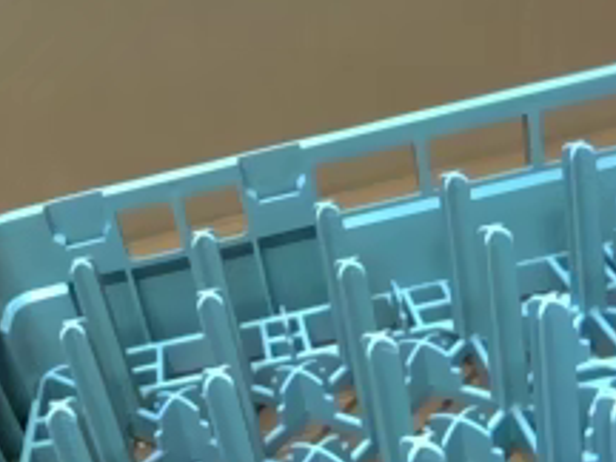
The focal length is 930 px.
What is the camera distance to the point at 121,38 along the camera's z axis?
56.0 cm

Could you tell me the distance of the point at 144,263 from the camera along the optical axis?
1.465 ft

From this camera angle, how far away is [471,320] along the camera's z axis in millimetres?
434

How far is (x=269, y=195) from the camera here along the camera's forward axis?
1.447 ft

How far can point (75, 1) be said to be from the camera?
54.7 centimetres

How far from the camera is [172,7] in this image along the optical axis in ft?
1.83

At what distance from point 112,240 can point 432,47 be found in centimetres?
25.5

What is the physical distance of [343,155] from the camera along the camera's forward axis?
437 mm

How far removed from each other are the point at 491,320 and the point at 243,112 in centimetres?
25.7

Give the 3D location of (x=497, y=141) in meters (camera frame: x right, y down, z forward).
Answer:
(0.120, -0.058, 0.630)

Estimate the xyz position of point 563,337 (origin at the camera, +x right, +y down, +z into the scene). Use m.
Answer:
(0.084, 0.036, 0.330)

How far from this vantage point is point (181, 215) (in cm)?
43.9

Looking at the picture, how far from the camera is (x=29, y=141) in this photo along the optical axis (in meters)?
0.58

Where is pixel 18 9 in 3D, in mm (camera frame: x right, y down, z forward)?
(-175, -134, 543)

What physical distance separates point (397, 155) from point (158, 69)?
0.528 ft
